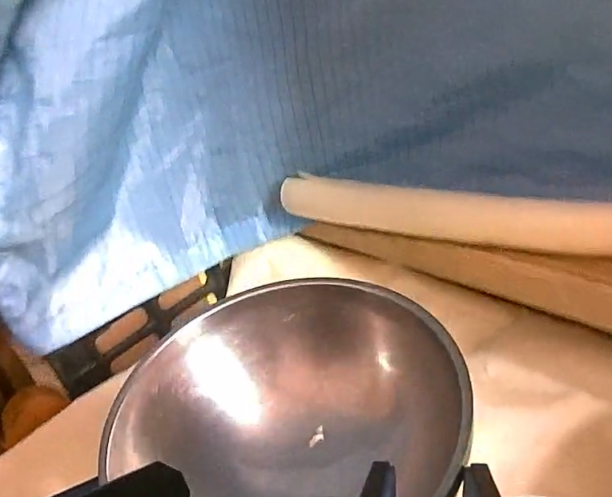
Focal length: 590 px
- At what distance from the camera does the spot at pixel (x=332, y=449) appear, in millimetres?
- 179 mm
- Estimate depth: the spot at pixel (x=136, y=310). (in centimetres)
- 34.2 cm
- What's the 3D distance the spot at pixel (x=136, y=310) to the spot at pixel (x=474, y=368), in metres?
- 0.197 m
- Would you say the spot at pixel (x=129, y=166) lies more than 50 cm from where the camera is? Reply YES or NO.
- NO
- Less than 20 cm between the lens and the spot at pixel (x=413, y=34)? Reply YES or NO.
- NO
